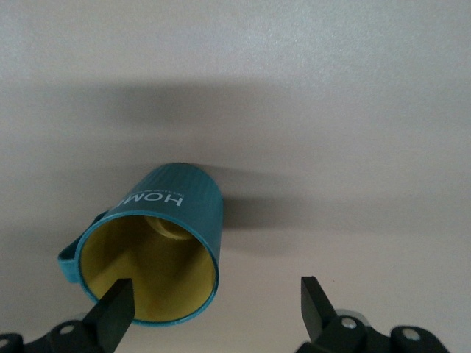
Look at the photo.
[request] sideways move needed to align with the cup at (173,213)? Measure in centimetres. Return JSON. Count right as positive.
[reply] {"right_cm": -2.5}
